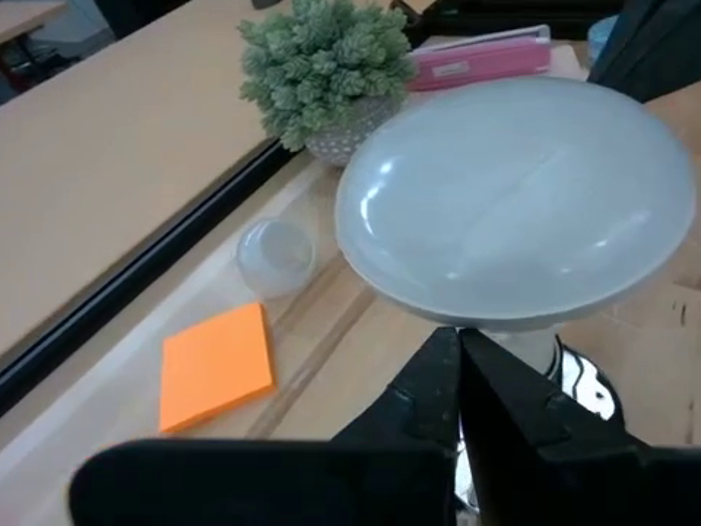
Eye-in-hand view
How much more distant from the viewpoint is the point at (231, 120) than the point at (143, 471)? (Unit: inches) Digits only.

23.0

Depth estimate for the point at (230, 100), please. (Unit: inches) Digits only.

26.3

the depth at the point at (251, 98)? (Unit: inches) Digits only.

15.8

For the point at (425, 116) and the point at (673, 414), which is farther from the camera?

point at (673, 414)

